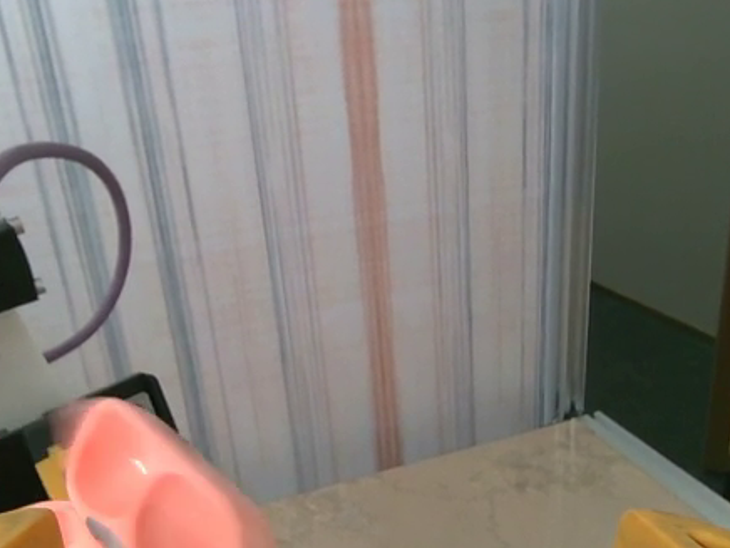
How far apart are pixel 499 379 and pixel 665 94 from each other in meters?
2.360

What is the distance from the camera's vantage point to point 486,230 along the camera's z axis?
0.800 meters

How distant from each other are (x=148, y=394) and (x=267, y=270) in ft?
1.721

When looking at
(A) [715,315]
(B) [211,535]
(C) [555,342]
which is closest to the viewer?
(B) [211,535]

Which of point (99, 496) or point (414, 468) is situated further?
point (414, 468)

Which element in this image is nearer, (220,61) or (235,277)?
(220,61)

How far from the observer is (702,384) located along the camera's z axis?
2.511 metres

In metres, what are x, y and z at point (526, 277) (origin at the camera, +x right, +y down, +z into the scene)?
(0.201, 0.005, 0.836)

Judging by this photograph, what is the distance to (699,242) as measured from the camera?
9.143 ft

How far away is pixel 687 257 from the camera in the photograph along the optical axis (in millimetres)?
2864

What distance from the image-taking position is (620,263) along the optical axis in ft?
10.805

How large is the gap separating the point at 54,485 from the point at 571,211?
73.8cm

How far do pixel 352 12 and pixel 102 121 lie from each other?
272mm

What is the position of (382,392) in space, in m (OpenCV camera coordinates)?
(0.021, 0.148, 0.815)

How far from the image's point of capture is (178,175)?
66.6 centimetres

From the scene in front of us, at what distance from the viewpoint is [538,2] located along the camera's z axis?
0.740 meters

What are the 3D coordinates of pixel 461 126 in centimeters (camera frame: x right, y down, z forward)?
(10.7, -16.5, 75.4)

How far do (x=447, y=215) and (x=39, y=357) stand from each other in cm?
62.9

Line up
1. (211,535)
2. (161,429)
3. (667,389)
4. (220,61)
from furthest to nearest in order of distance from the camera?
(667,389), (220,61), (161,429), (211,535)

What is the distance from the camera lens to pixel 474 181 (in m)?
0.778

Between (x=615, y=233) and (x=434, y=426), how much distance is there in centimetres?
269.8

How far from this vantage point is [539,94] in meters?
0.771

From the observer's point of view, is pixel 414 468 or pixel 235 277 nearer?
pixel 235 277
